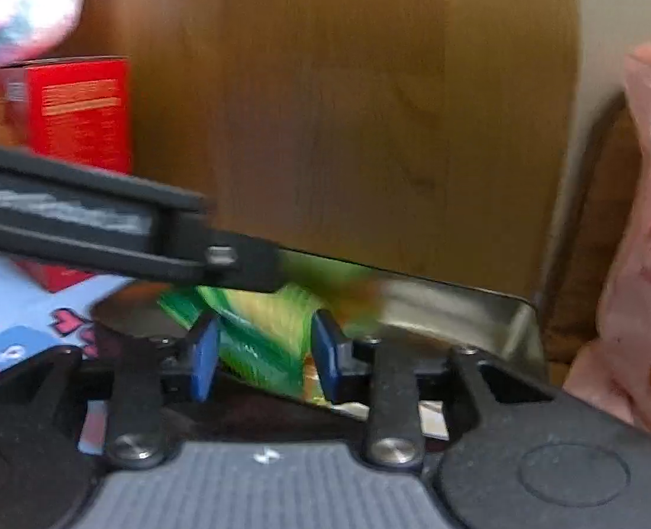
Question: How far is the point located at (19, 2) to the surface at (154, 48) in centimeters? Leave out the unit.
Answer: 13.7

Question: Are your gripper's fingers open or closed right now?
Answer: Your gripper's fingers are open, with a gap between their blue tips.

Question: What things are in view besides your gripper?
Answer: There is a red box, a shiny metallic container, a green and yellow packet, a light blue patterned surface, a brown wooden panel, and something pink at the right edge.

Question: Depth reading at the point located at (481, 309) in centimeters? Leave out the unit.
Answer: 24.5

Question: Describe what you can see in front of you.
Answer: Your black gripper with blue fingertips is in the foreground, in front of a shiny metallic container with a green and yellow packet in it. A red box stands on the left near a light blue surface with pink heart shapes, and something pink and soft-looking is at the right edge. A brown wooden panel fills much of the background.

